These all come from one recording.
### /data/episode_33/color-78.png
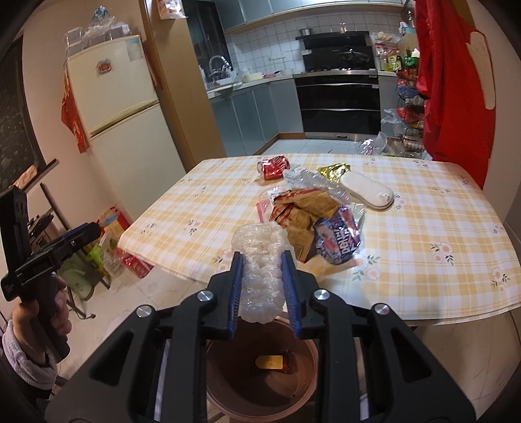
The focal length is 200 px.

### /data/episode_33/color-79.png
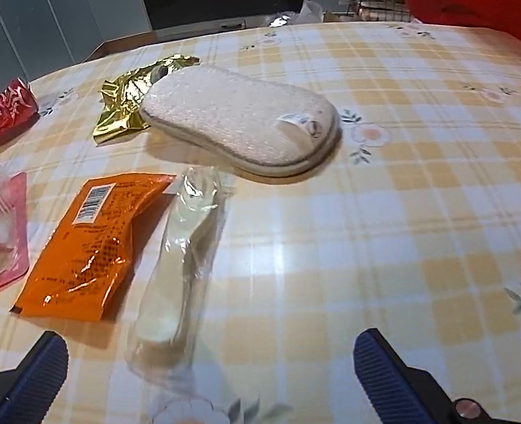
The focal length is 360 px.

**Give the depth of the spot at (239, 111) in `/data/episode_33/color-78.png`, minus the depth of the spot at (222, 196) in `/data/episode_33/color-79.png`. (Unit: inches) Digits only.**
56.1

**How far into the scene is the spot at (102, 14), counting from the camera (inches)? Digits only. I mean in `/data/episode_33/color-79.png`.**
68.7

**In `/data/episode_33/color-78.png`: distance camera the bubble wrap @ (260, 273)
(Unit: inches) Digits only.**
4.7

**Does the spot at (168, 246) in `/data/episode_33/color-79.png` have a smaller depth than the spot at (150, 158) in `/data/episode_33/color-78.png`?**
yep

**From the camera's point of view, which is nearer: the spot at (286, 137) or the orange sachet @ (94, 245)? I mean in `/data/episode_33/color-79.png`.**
orange sachet @ (94, 245)

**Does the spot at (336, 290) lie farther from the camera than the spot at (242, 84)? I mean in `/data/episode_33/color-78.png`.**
nope

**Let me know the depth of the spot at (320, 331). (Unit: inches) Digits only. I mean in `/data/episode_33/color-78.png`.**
2.5

